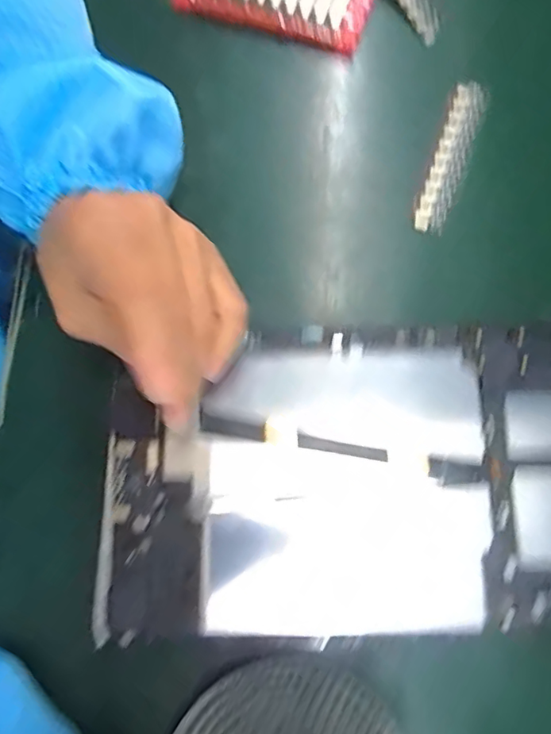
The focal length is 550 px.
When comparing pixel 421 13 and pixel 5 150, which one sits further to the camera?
pixel 421 13

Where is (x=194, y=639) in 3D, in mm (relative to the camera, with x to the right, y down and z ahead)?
(-37, 126, 246)

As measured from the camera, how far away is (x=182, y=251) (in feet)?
0.75

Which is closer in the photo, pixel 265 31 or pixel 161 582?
pixel 161 582

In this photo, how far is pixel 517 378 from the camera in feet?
0.89

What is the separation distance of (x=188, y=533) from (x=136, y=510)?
0.03 metres

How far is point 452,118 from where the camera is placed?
1.124 ft

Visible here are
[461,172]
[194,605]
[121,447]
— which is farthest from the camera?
[461,172]

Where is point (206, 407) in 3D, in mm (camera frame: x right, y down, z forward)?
(-35, 21, 278)

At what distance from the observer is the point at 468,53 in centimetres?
62.5

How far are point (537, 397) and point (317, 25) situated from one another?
26.6cm

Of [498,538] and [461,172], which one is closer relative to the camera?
[498,538]

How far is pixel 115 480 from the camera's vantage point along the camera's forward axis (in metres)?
0.27

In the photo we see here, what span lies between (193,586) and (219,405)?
88 mm

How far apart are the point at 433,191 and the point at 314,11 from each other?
0.14 meters

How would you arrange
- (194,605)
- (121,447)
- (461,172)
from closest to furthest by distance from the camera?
(194,605) → (121,447) → (461,172)

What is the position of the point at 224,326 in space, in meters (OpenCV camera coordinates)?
(-0.023, -0.017, 0.247)

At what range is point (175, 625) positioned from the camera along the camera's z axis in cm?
24.6

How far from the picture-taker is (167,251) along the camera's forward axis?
22.1cm

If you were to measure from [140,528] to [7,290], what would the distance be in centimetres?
17.6

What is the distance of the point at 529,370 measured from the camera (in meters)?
0.28

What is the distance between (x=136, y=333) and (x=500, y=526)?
18.8 centimetres

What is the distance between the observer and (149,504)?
0.26 metres
